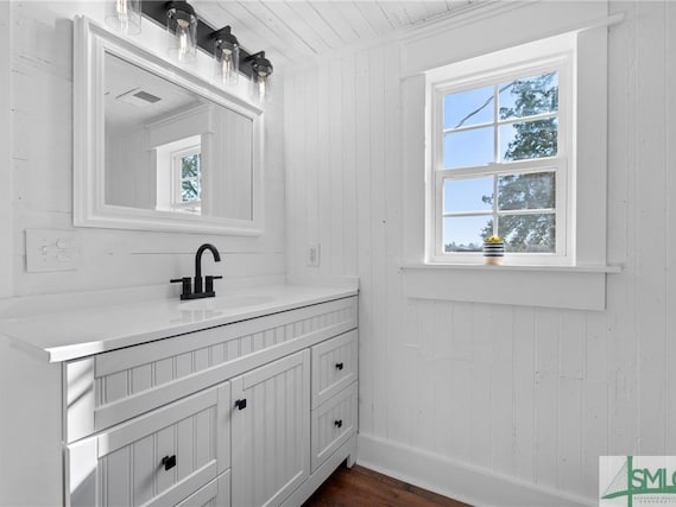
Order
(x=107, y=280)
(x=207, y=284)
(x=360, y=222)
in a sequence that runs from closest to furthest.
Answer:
(x=107, y=280) → (x=207, y=284) → (x=360, y=222)

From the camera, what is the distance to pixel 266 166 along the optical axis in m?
2.07

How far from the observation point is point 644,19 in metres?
1.33

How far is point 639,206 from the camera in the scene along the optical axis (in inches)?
53.0

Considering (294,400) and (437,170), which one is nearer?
(294,400)

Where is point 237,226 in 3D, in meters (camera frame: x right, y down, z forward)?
(-0.52, -0.14, 1.84)

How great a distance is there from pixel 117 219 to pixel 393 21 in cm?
157

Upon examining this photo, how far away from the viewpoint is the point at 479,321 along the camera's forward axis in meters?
1.63

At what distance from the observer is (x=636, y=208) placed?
53.2 inches

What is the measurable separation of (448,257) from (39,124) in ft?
5.62

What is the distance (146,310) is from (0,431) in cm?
50

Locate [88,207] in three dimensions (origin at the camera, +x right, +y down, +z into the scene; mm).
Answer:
(-874, -162, 1247)

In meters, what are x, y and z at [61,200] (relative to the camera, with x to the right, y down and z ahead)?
(-0.93, -0.18, 1.20)

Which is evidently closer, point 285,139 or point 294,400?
point 294,400

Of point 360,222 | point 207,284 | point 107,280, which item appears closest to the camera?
point 107,280

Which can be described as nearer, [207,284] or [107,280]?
[107,280]

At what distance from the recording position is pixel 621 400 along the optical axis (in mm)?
1382

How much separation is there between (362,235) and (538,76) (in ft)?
3.64

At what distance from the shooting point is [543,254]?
1580 millimetres

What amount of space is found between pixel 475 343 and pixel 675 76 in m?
1.28

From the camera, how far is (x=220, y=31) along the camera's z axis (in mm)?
1627

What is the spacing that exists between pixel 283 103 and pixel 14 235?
1.53 m

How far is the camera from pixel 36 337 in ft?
2.79
